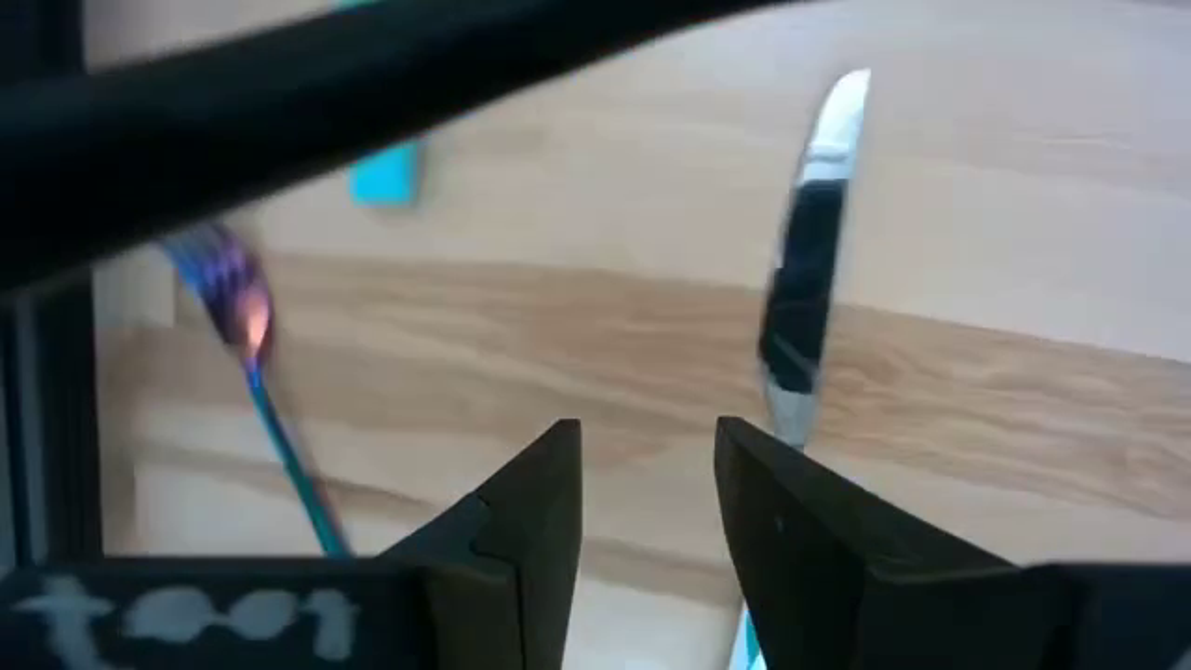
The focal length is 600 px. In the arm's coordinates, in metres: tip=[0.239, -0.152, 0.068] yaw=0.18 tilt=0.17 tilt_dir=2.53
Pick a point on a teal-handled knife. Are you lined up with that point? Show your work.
Teal-handled knife: pixel (808, 280)
Spot straight below the gripper: (666, 333)
Offset right in the image ≈ 0.043 m
Offset up in the image ≈ 0.019 m
Image right, in the arm's axes = (cos(yaw), sin(yaw)) = (cos(0.18), sin(0.18)) = (0.984, 0.179)
Image up, in the arm's axes = (-sin(yaw), cos(yaw)) = (-0.179, 0.984)
Move = offset right × image right + offset up × image up = 0.043 × (0.984, 0.179) + 0.019 × (-0.179, 0.984) = (0.039, 0.026) m
New position = tip + move = (0.239, -0.152) + (0.039, 0.026) = (0.278, -0.126) m
Length of the move = √(0.039² + 0.026²) = 0.047 m
Lined up (within 0.02 m)? 0.047 ≥ 0.02, so no
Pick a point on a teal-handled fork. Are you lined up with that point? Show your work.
Teal-handled fork: pixel (261, 389)
Spot straight below the gripper: (666, 333)
Offset right in the image ≈ -0.149 m
Offset up in the image ≈ -0.024 m
Image right, in the arm's axes = (cos(yaw), sin(yaw)) = (cos(0.18), sin(0.18)) = (0.984, 0.179)
Image up, in the arm's axes = (-sin(yaw), cos(yaw)) = (-0.179, 0.984)
Move = offset right × image right + offset up × image up = -0.149 × (0.984, 0.179) + (-0.024) × (-0.179, 0.984) = (-0.142, -0.050) m
New position = tip + move = (0.239, -0.152) + (-0.142, -0.050) = (0.097, -0.202) m
Length of the move = √((-0.142)² + (-0.050)²) = 0.151 m
Lined up (within 0.02 m)? 0.151 ≥ 0.02, so no
